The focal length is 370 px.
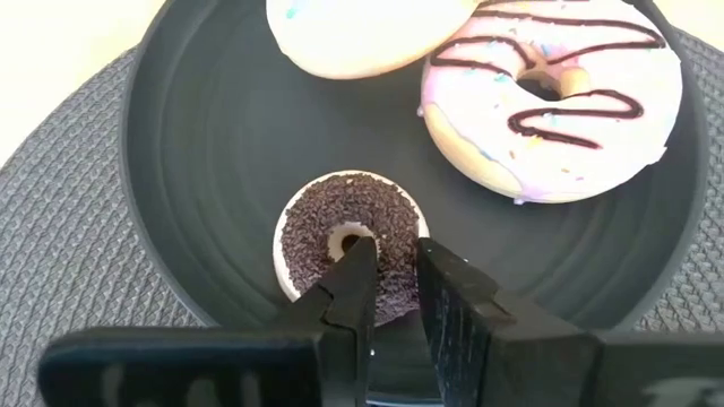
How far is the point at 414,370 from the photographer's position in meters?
0.10

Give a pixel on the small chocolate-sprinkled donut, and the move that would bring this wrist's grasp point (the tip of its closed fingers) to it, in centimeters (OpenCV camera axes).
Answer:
[341,221], offset (-1.7, -1.3, 0.1)

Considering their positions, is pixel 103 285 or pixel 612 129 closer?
pixel 612 129

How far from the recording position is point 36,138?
15.8 cm

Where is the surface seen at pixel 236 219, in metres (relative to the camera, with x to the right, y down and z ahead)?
(-0.046, 0.006, 0.136)

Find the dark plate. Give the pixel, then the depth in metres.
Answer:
[204, 170], 0.139 metres

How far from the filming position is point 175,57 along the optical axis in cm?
14.3

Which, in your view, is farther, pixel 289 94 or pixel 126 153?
pixel 289 94

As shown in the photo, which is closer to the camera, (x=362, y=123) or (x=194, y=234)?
(x=194, y=234)

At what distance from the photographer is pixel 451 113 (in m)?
0.12

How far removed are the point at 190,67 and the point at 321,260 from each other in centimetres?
9.9

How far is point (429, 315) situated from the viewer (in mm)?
96

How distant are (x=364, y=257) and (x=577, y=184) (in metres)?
0.07

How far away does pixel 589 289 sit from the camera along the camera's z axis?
117 millimetres

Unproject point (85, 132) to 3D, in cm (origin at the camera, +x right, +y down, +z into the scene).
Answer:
(-12.0, -3.1, 15.8)

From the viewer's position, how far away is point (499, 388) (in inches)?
2.39

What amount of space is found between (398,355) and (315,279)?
3.4 cm

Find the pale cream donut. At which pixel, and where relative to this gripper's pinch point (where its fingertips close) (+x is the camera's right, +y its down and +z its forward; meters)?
(362, 27), offset (-0.010, -0.073, 0.004)

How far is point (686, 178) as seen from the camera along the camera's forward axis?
0.12 metres

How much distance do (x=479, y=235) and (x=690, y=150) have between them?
71 millimetres
